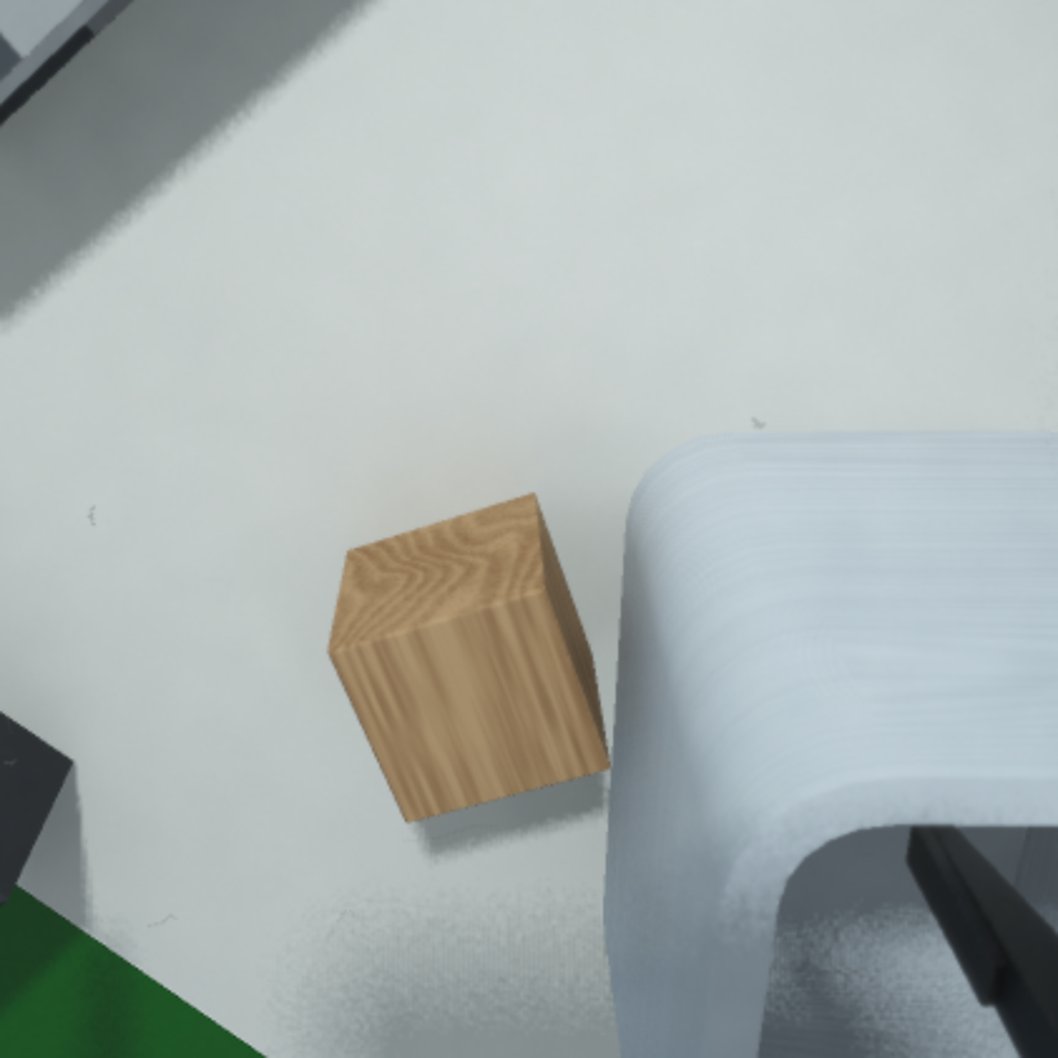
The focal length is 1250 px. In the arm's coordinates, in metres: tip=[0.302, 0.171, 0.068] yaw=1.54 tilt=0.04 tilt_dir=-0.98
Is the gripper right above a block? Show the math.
Block: pixel (468, 662)
Spot straight below the gripper: (403, 482)
Offset right in the image ≈ 0.010 m
Offset up in the image ≈ -0.013 m
Image right, in the arm's axes = (cos(yaw), sin(yaw)) = (cos(1.54), sin(1.54)) = (0.031, 1.000)
Image up, in the arm's axes = (-sin(yaw), cos(yaw)) = (-1.000, 0.031)
Move = offset right × image right + offset up × image up = 0.010 × (0.031, 1.000) + (-0.013) × (-1.000, 0.031) = (0.013, 0.010) m
Goal = tip + move = (0.302, 0.171) + (0.013, 0.010) = (0.315, 0.181) m
Distance to move = √(0.013² + 0.010²) = 0.016 m
Lined up (within 0.02 m)? 0.016 < 0.02, so yes
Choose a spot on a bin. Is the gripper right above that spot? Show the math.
Bin: pixel (918, 702)
Spot straight below the gripper: (403, 482)
Offset right in the image ≈ 0.056 m
Offset up in the image ≈ 0.008 m, after correcting for the viewing angle (in raw pixels, the point is below the landing spot)
Image right, in the arm's axes = (cos(yaw), sin(yaw)) = (cos(1.54), sin(1.54)) = (0.031, 1.000)
Image up, in the arm's axes = (-sin(yaw), cos(yaw)) = (-1.000, 0.031)
Move = offset right × image right + offset up × image up = 0.056 × (0.031, 1.000) + 0.008 × (-1.000, 0.031) = (-0.006, 0.056) m
Goal = tip + move = (0.302, 0.171) + (-0.006, 0.056) = (0.296, 0.227) m
Distance to move = √((-0.006)² + 0.056²) = 0.056 m
Lined up (within 0.02 m)? 0.056 ≥ 0.02, so no
